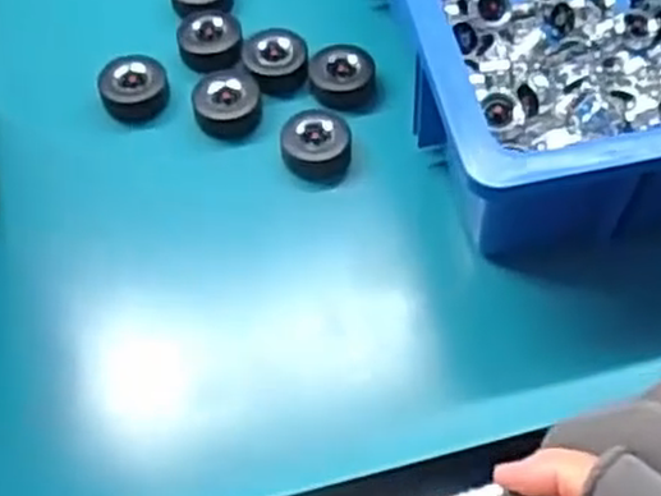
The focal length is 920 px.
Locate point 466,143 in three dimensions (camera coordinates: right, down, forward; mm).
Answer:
(58, -44, 390)

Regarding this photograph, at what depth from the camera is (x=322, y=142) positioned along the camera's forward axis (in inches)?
19.50

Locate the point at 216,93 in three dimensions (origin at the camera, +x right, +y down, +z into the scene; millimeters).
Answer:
(-62, -85, 511)

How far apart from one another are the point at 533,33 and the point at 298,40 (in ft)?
0.438

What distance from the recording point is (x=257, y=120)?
20.40 inches

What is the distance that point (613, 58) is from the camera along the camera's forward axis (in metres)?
0.494

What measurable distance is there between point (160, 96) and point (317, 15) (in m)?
0.105

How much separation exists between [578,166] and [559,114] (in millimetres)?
60

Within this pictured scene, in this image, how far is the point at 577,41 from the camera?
514mm

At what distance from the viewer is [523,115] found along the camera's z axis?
43.8 centimetres

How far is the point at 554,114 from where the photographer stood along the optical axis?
43.8 cm

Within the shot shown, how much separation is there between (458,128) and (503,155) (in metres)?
0.022

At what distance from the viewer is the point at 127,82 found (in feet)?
1.698

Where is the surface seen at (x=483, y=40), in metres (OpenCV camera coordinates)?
(0.083, -0.112, 0.495)

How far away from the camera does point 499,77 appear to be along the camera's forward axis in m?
0.455

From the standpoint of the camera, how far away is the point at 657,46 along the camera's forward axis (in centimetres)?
51.1
